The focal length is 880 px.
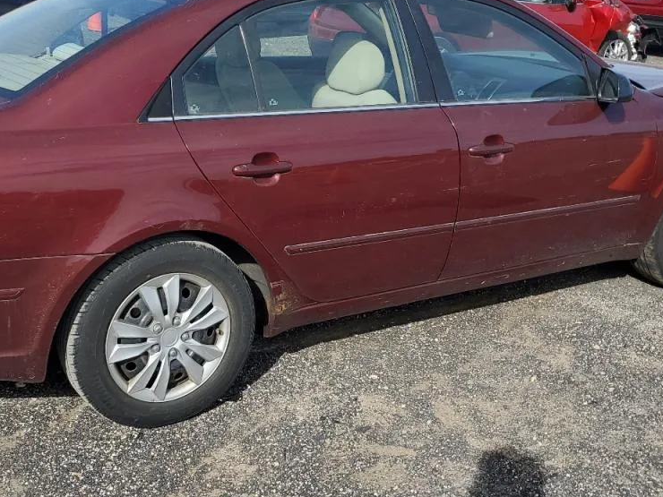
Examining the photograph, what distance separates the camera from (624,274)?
504cm

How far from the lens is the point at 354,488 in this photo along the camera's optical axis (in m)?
3.04

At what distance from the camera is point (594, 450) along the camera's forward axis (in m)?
3.34

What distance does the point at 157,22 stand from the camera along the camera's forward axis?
318 cm

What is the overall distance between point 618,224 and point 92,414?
261 cm

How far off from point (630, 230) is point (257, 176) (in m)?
2.11

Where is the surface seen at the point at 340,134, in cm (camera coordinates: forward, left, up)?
(341, -3, 44)

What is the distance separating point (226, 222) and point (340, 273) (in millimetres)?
606

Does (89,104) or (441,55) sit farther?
(441,55)

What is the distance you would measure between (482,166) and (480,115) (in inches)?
8.6

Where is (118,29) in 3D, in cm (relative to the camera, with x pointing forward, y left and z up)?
(320, 79, 81)

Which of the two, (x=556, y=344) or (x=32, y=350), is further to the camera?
(x=556, y=344)

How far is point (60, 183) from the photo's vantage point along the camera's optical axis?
112 inches

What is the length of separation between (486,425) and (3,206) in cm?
196

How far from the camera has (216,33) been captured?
324 centimetres

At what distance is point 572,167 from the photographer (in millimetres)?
4036

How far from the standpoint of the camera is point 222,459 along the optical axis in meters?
3.18

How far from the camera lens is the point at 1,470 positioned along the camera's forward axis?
3037 millimetres

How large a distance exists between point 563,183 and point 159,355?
1.98 m

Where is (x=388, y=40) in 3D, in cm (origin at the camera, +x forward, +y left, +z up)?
(368, -24, 87)
